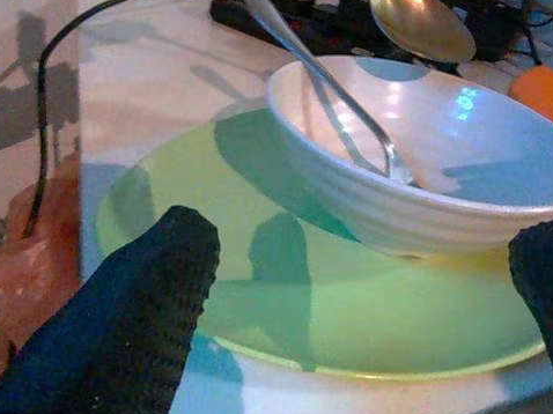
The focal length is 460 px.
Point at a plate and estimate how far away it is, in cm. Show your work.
Pixel: (306, 298)
Opposite edges: (136, 165), (487, 369)
Apparent size = sqrt((487 - 136)^2 + (369 - 165)^2) = 406 px
True size ≈ 18.9 cm
Depth = focal length * true size / apparent size = 460 * 18.9 / 406 = 21.4 cm
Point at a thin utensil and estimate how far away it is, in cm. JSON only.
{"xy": [408, 14], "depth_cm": 24.8}
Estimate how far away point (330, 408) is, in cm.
16.6
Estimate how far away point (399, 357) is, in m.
0.18
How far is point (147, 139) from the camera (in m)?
0.30
